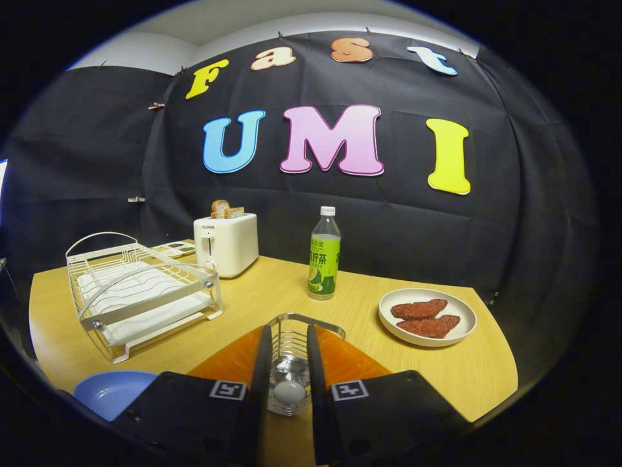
### Report the depth value at pixel (407, 369).
0.200 metres

### Which is farther out, pixel (276, 283) or pixel (177, 364)?
Pixel (276, 283)

### When you look at this photo, can you tell me which of the two, pixel (203, 333) or pixel (440, 251), is positioned farther away from the camera that took it?
Pixel (440, 251)

